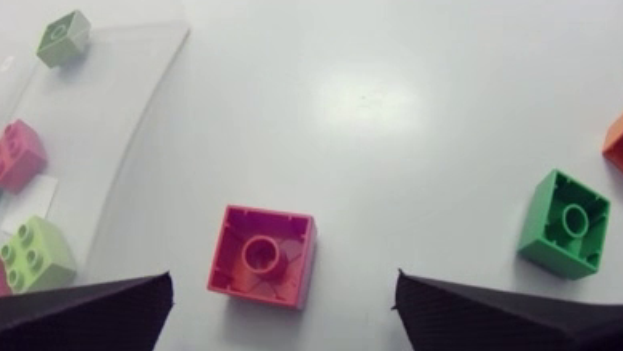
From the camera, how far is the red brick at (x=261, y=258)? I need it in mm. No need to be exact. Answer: 127
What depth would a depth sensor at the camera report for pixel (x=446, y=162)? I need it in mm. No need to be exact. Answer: 150
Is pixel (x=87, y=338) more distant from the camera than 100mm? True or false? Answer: false
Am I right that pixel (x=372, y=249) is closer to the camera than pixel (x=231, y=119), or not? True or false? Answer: true
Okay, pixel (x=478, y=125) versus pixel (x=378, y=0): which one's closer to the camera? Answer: pixel (x=478, y=125)
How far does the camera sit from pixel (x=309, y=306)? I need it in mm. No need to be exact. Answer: 131
